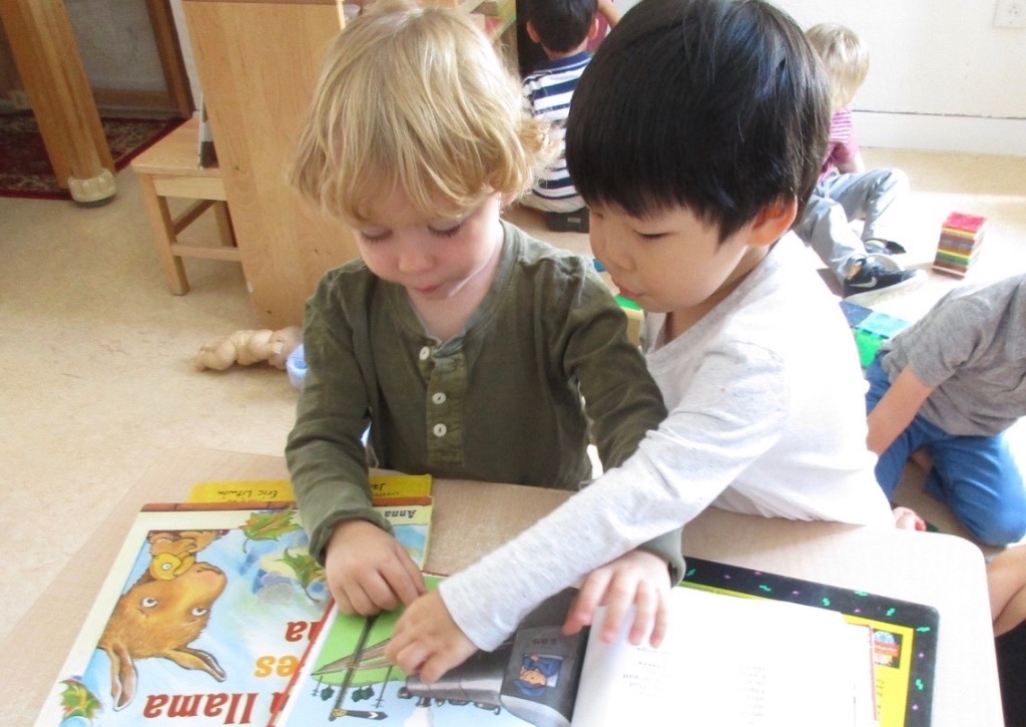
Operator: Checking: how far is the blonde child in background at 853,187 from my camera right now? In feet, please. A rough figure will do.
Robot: 7 ft.
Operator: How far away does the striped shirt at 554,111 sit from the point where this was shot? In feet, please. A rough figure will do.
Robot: 7 ft.
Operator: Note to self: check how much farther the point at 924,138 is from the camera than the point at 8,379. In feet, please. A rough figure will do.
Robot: 2 ft.
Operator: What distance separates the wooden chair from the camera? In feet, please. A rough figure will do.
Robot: 7 ft.
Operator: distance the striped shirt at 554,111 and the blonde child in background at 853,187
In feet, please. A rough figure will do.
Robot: 2 ft.
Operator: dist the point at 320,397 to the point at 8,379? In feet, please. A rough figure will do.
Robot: 3 ft.
